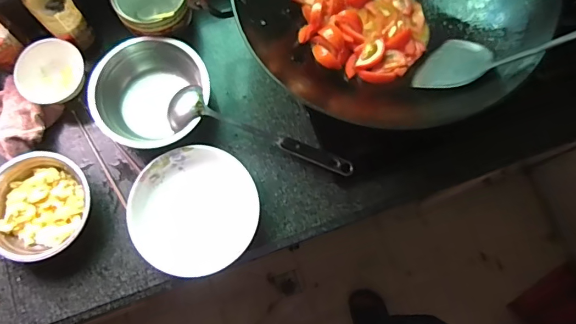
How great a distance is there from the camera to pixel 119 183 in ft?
2.38

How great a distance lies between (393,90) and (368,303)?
2.714 ft

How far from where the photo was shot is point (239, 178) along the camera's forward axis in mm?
698

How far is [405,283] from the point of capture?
1.55 meters

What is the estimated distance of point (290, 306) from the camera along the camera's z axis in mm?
1491

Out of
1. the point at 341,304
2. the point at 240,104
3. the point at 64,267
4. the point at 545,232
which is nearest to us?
the point at 64,267

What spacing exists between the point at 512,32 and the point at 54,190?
29.72 inches

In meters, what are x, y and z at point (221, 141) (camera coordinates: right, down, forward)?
(-0.116, -0.036, 0.751)

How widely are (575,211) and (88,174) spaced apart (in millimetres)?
1308

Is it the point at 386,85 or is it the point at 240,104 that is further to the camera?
the point at 240,104

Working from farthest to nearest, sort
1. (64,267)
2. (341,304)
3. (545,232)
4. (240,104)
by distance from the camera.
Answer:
(545,232) > (341,304) > (240,104) > (64,267)

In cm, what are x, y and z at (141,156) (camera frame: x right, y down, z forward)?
(-25.1, -0.9, 73.8)

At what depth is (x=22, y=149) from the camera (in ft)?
2.36

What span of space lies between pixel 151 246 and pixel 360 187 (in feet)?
1.16

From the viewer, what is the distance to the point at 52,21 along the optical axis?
0.68 metres

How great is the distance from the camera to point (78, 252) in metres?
0.68

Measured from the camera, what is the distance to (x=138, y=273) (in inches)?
27.12

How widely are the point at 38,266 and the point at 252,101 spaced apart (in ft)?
1.45

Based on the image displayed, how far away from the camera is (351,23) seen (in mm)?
714

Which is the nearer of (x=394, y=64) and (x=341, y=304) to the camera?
(x=394, y=64)

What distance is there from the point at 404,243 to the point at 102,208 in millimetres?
1137

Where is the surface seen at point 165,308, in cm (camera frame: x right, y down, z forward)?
(-42.2, 50.6, 147.2)

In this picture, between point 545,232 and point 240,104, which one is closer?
point 240,104
